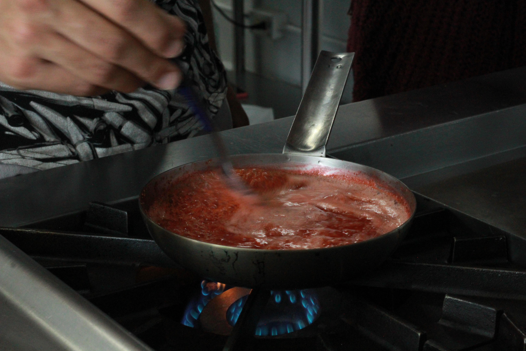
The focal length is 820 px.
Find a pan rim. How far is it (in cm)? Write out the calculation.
Position in the image: (283, 250)
Edge pixels: (140, 206), (415, 210)
Size in pixels = sqrt((415 - 140)**2 + (210 - 206)**2) = 275 px
Real size ~ 22.9 cm
Depth = focal length * real size / size in pixels = 820 * 22.9 / 275 = 68.3 cm
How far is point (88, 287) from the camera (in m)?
0.783
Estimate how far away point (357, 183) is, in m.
0.863
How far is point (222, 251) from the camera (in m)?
0.681
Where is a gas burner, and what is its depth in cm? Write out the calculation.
Position in the image: (232, 301)
Edge pixels: (186, 309), (320, 311)
Size in pixels = sqrt((320 - 186)**2 + (311 - 309)**2) = 134 px
Real size ~ 12.7 cm
Depth = focal length * real size / size in pixels = 820 * 12.7 / 134 = 77.7 cm
